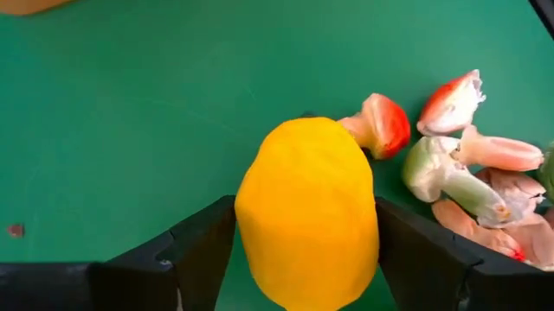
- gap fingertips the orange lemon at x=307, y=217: 1.1 inches.
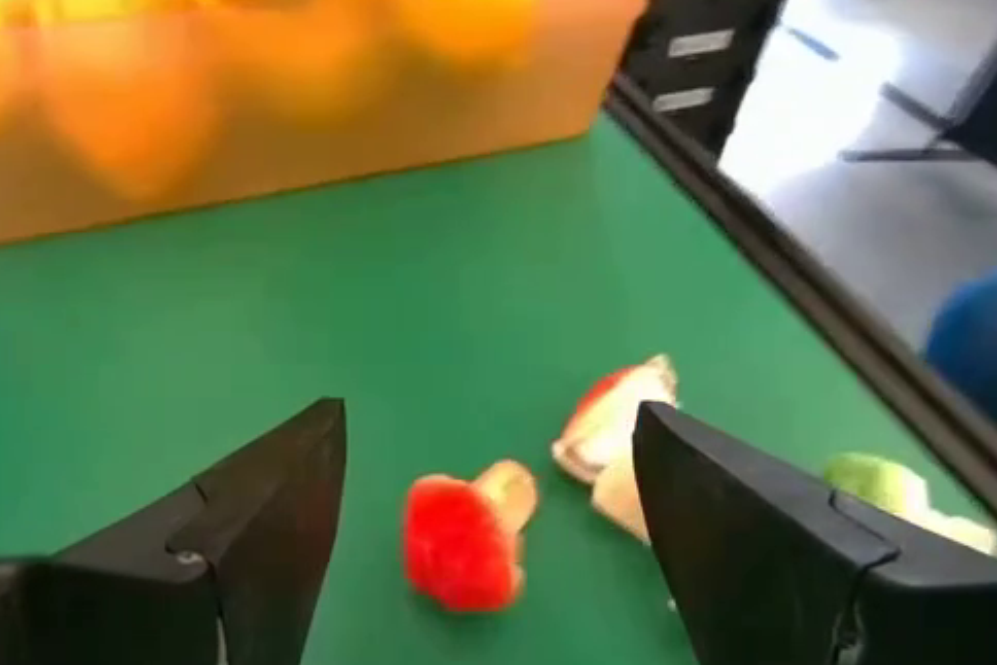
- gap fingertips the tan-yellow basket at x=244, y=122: 5.6 inches.
